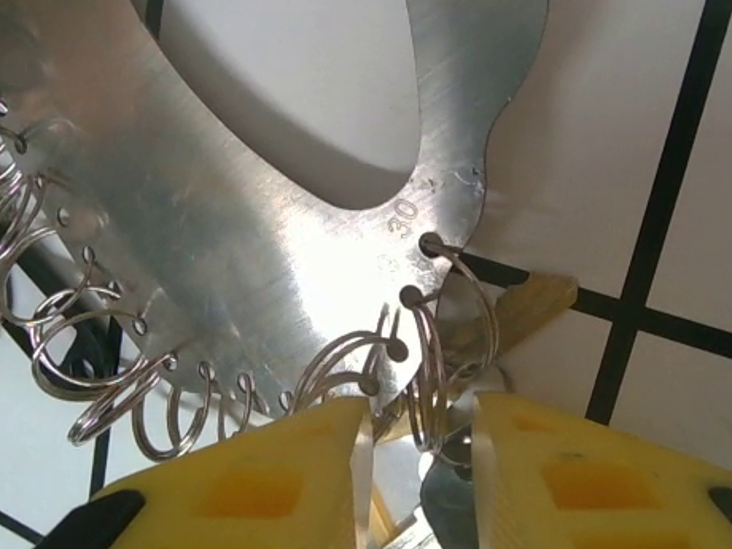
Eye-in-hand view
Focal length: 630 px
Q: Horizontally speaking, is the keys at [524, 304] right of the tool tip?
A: yes
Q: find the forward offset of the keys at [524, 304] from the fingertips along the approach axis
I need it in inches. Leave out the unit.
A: 0.7
